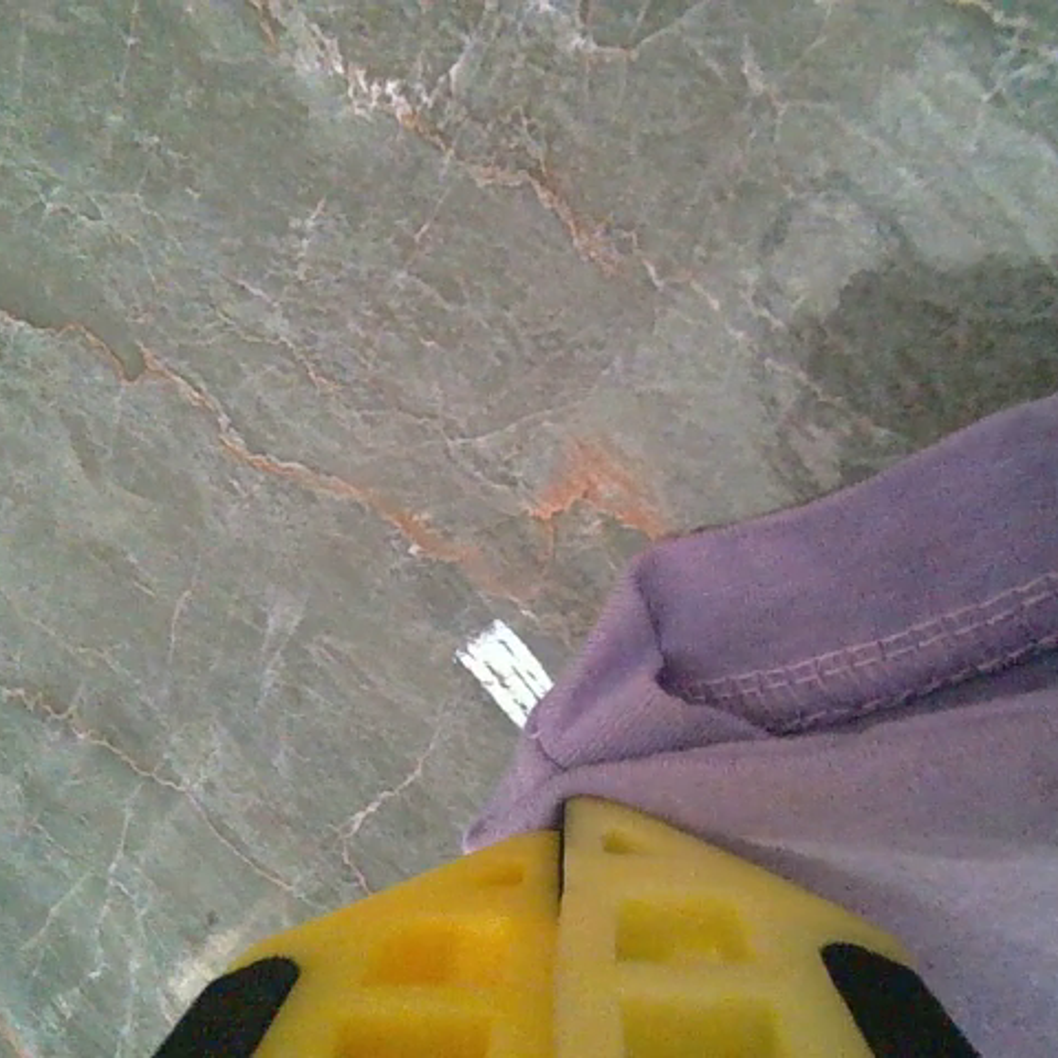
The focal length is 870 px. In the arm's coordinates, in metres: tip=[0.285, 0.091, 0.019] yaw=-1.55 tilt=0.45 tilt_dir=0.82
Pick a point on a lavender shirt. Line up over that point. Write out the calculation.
Lavender shirt: at (959, 728)
Going straight down, the gripper lands at: (591, 810)
Gap right in the picture ≈ 0.038 m
Gap up in the picture ≈ 0.017 m
Picture right, in the arm's axes = (cos(yaw), sin(yaw)) = (cos(-1.55), sin(-1.55)) = (0.021, -1.000)
Picture up, in the arm's axes = (-sin(yaw), cos(yaw)) = (1.000, 0.021)
Move = gap right · picture right + gap up · picture up = 0.038 · (0.021, -1.000) + 0.017 · (1.000, 0.021) = (0.018, -0.038) m
Goal = tip + move = (0.285, 0.091) + (0.018, -0.038) = (0.303, 0.053) m
Distance to move = √(0.018² + (-0.038)²) = 0.042 m
Lined up before moving (within 0.02 m)? 0.042 ≥ 0.02, so no
